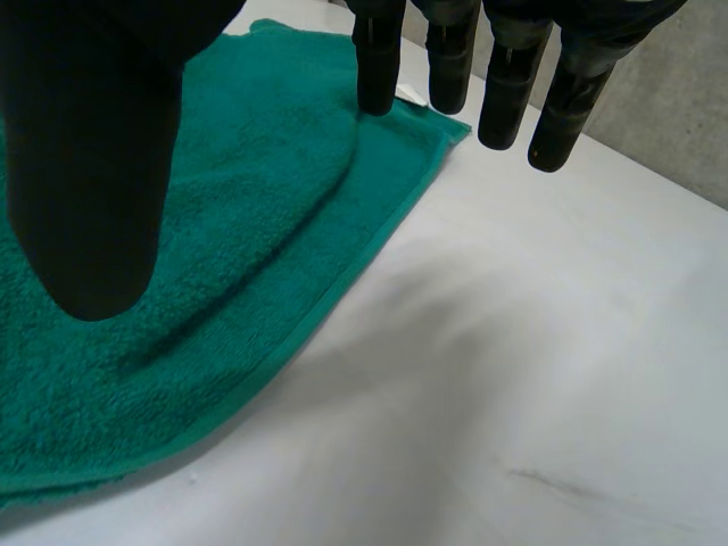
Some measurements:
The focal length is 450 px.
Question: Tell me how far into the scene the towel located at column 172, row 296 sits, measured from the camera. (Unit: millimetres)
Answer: From the viewpoint of this photo, the towel located at column 172, row 296 is 186 millimetres away.

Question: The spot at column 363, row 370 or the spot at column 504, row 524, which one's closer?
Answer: Between the spot at column 504, row 524 and the spot at column 363, row 370, the one closer to the camera is the spot at column 504, row 524.

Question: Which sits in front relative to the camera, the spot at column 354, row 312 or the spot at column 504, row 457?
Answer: Of the spot at column 504, row 457 and the spot at column 354, row 312, the one nearer the lens is the spot at column 504, row 457.

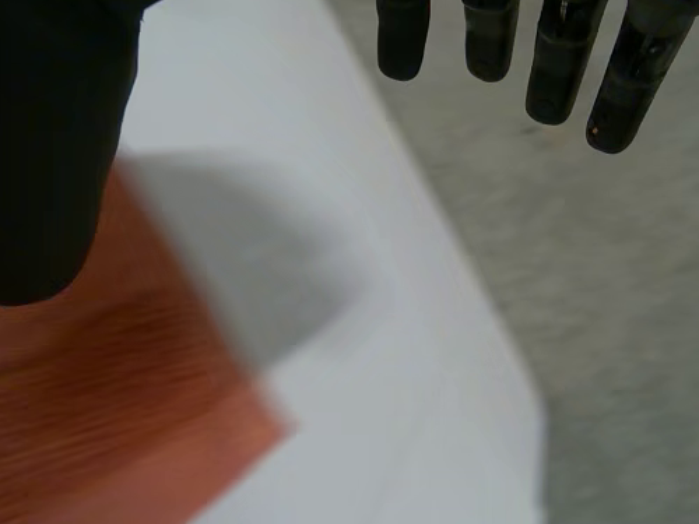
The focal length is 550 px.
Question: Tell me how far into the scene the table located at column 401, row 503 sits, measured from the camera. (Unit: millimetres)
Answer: From the viewpoint of this photo, the table located at column 401, row 503 is 222 millimetres away.

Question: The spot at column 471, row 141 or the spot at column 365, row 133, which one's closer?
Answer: Between the spot at column 365, row 133 and the spot at column 471, row 141, the one closer to the camera is the spot at column 365, row 133.

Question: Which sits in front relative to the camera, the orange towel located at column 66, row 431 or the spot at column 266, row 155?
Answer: Of the spot at column 266, row 155 and the orange towel located at column 66, row 431, the one nearer the lens is the orange towel located at column 66, row 431.

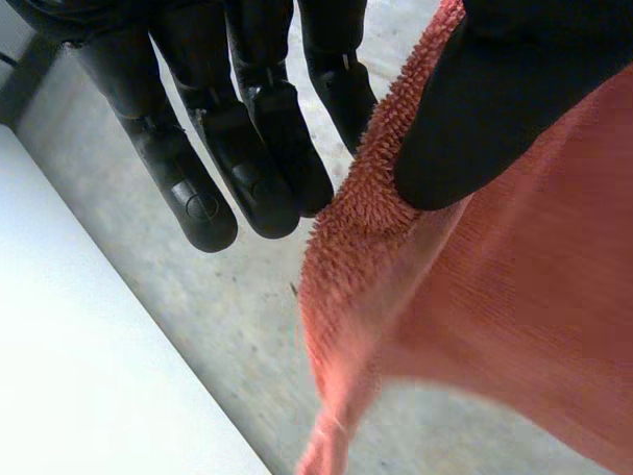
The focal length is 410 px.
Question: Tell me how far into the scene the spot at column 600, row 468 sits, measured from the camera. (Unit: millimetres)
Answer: From the viewpoint of this photo, the spot at column 600, row 468 is 400 millimetres away.

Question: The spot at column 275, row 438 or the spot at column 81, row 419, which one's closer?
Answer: Between the spot at column 81, row 419 and the spot at column 275, row 438, the one closer to the camera is the spot at column 81, row 419.

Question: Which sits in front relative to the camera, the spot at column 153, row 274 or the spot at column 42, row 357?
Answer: Of the spot at column 42, row 357 and the spot at column 153, row 274, the one nearer the lens is the spot at column 42, row 357.

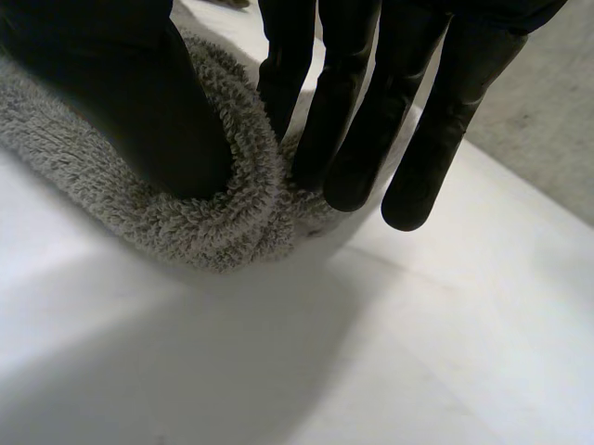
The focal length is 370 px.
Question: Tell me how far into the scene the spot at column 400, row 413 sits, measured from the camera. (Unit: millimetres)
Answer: From the viewpoint of this photo, the spot at column 400, row 413 is 137 millimetres away.

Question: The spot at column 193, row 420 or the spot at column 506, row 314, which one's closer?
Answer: Between the spot at column 506, row 314 and the spot at column 193, row 420, the one closer to the camera is the spot at column 193, row 420.

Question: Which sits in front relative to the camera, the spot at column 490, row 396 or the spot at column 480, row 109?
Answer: Of the spot at column 480, row 109 and the spot at column 490, row 396, the one nearer the lens is the spot at column 490, row 396.

